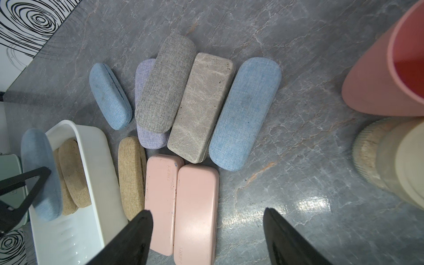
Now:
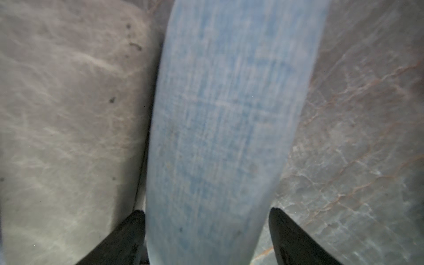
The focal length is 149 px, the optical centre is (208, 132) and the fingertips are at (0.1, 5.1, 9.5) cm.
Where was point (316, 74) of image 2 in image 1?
[288, 83]
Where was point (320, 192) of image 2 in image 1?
[292, 136]
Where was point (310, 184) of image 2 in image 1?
[287, 131]
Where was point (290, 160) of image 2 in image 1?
[277, 118]
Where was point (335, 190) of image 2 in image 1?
[300, 135]
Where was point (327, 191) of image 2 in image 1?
[295, 136]
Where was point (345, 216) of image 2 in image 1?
[306, 152]
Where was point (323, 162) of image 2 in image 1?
[293, 120]
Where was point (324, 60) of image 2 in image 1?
[291, 77]
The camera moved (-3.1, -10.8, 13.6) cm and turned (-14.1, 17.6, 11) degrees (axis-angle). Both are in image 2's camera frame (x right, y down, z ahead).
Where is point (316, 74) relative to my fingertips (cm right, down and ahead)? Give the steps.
Match in image 1: (288, 83)
Lens distortion: small
Corrected for the turn = (288, 83) rotated by (14.1, -17.6, -11) degrees = (228, 35)
Disparity in x = 228 − 316 = -88 px
Pixels from centre = 228 − 208 = 20 px
Depth = (focal length × move right − pixels from centre × move ahead) ÷ disparity = (149 × (-3.1) − 20 × 13.6) ÷ (-88) = (-461.9 − 272) ÷ (-88) = -733.9 ÷ (-88) = 8.3 cm
Right of the camera ≈ 6.1 cm
Down from the camera ≈ -3.0 cm
From the fingertips = (right, down, depth) − fingertips = (6.1, -3.0, 8.3) − (0.1, 5.1, 9.5) = (6.0, -8.1, -1.2) cm
Is that point where the fingertips would close? no
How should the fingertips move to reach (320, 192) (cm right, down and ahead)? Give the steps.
Match in image 1: (292, 136)
Lens distortion: small
Corrected for the turn = (292, 136) rotated by (14.1, -17.6, -11) degrees = (237, 90)
Disparity in y = 90 − 192 = -102 px
Pixels from centre = 90 − 132 = -42 px
Depth = (focal length × move down − pixels from centre × move ahead) ÷ disparity = (149 × (-10.8) − (-42) × 13.6) ÷ (-102) = (-1609.2 − (-571.2)) ÷ (-102) = -1038 ÷ (-102) = 10.2 cm
Right of the camera ≈ 7.8 cm
Down from the camera ≈ 3.9 cm
From the fingertips = (right, down, depth) − fingertips = (7.8, 3.9, 10.2) − (0.1, 5.1, 9.5) = (7.7, -1.2, 0.7) cm
Is that point where the fingertips would close? no
